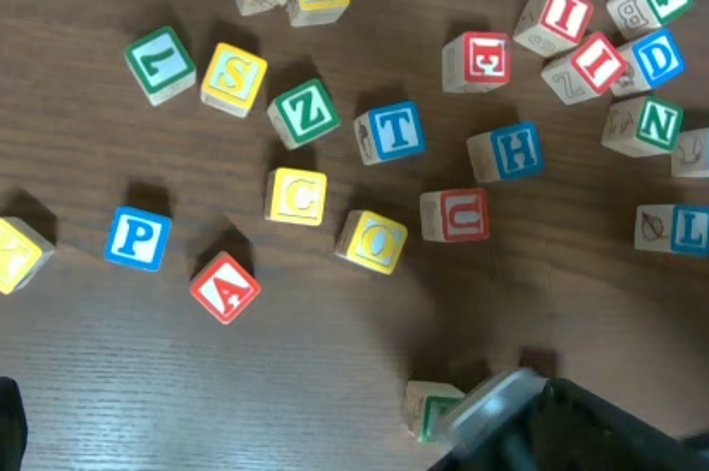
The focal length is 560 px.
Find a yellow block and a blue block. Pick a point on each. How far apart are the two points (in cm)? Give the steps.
Yellow block: at (298, 189), depth ≈ 31.9 cm
Blue block: at (138, 231), depth ≈ 30.7 cm
Gap in the image plane ≈ 9.1 cm
Depth gap = 31.9 − 30.7 = 1.2 cm
Straight-line distance = √(gap in the image plane² + depth gap²) = √(9.1² + 1.2²) = 9.2 cm
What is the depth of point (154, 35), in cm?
30.9
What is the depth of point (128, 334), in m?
0.335
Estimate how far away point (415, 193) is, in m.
0.362
